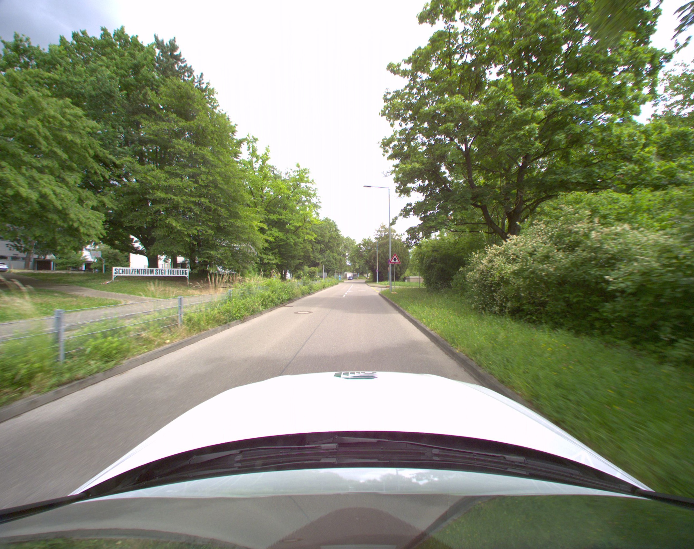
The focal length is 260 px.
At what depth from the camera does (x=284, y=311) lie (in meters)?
11.0

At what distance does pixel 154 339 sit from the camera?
17.1 feet

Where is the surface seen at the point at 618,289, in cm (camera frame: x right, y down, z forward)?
(462, 27, 449)

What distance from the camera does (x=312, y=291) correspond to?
20310 mm

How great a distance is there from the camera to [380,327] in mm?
7577

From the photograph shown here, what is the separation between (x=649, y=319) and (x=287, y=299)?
13.0m

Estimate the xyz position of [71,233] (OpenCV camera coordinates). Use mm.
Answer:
(-12447, -1733, 11508)

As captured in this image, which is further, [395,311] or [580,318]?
[395,311]

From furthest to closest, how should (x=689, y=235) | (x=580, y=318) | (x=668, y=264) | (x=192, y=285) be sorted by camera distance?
(x=192, y=285), (x=580, y=318), (x=668, y=264), (x=689, y=235)

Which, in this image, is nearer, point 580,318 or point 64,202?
point 580,318

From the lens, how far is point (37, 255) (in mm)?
59541

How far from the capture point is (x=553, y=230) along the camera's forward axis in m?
7.25

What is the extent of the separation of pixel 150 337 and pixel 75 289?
13119 millimetres

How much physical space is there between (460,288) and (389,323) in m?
6.40

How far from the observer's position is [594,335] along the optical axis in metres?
5.22

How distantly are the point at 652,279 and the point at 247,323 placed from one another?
30.3 feet

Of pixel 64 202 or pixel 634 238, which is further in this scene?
pixel 64 202

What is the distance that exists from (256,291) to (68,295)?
30.1 feet

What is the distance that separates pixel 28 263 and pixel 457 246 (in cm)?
8336

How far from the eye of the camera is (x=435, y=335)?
600 centimetres

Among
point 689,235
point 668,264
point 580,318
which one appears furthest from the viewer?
point 580,318

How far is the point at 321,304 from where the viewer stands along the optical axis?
44.0ft

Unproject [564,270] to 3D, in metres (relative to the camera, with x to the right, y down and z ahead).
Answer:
(4.52, -0.04, 5.52)
